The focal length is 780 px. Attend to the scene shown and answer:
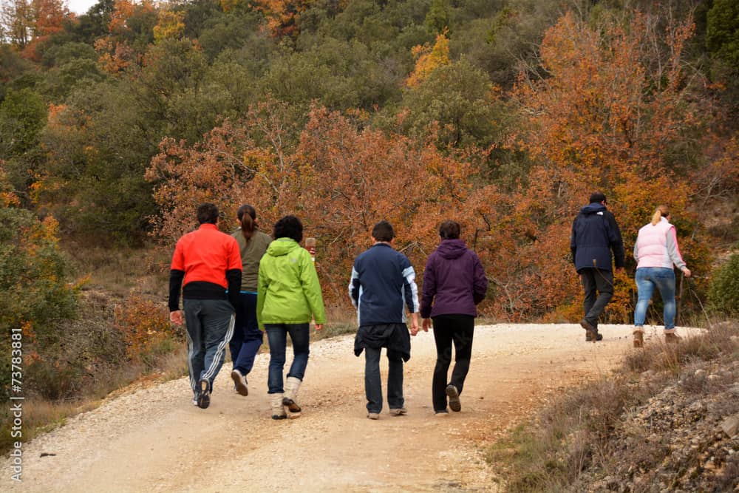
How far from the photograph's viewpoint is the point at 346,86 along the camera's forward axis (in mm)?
46031

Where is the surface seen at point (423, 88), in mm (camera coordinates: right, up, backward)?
(2747, 7997, -39594)

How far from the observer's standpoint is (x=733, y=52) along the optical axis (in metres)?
34.5

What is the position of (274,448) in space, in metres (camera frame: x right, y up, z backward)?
(-0.88, -1.88, -7.29)

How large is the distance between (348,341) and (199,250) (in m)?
5.10

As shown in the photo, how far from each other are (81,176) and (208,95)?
975 centimetres

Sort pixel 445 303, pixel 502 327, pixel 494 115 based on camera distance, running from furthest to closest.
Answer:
pixel 494 115, pixel 502 327, pixel 445 303

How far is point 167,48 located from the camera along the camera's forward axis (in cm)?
4403

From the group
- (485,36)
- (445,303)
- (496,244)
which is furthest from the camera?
(485,36)

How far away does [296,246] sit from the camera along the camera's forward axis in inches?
330

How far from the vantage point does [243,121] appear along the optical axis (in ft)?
121

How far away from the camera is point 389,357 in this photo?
26.8 feet

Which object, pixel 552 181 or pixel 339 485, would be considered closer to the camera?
pixel 339 485

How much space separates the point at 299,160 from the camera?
2698cm

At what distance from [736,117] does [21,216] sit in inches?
1185

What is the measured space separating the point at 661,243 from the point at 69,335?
59.7 feet

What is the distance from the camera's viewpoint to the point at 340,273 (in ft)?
75.5

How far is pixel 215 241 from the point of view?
8.48m

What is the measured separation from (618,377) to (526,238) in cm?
1998

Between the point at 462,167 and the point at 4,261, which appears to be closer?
the point at 4,261

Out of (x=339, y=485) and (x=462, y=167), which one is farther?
(x=462, y=167)

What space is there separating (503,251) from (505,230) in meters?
0.79

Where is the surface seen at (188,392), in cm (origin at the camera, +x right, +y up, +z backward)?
(-231, -187, -1001)
